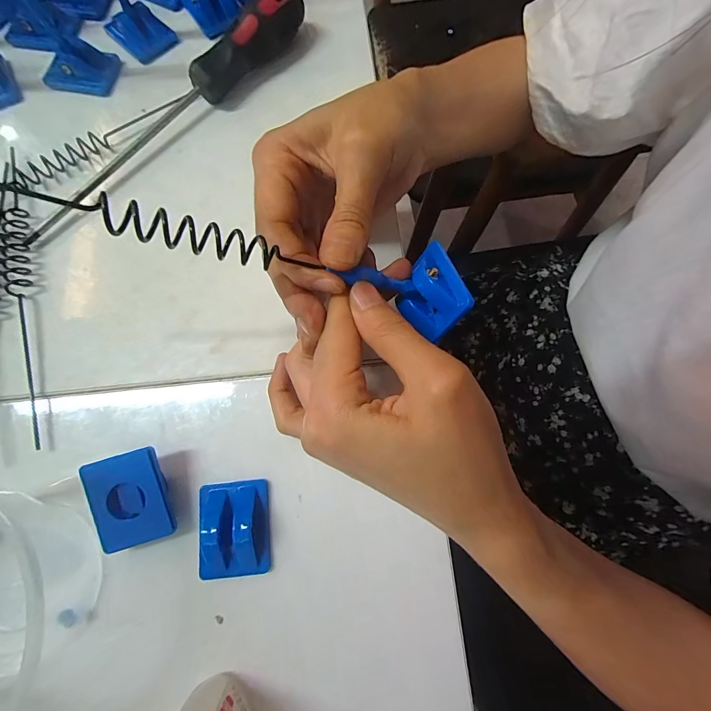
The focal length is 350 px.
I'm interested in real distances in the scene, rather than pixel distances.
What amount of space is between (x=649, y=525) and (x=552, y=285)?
0.781 feet

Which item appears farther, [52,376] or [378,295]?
[52,376]

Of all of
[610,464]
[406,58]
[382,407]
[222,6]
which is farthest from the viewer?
[406,58]

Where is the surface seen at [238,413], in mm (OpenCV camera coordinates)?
(-65, 32, 195)

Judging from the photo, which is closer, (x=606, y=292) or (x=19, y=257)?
(x=19, y=257)

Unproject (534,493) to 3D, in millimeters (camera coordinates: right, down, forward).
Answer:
(191, 148, 378)

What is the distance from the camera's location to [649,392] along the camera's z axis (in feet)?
0.806

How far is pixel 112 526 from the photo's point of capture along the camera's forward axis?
0.168 metres

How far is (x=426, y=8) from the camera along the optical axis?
685mm

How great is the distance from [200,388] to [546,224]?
109.6 centimetres

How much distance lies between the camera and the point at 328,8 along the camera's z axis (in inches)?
10.54

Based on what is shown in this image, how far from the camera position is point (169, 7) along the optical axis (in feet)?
0.866

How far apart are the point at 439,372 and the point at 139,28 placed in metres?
0.323

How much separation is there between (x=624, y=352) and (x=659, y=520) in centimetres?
16.9

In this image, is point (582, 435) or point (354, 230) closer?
point (354, 230)

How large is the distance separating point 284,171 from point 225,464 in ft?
0.486

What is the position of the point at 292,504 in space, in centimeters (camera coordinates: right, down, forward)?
(-3.3, 7.8, 18.4)

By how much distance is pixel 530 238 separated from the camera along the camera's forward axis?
1.026 m

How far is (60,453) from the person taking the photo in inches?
7.51

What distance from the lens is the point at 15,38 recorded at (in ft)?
0.832

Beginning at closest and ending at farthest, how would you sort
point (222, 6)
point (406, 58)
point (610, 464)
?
point (222, 6) → point (610, 464) → point (406, 58)

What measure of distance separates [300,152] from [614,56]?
21.3cm

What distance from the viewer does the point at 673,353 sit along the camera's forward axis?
23.1 centimetres
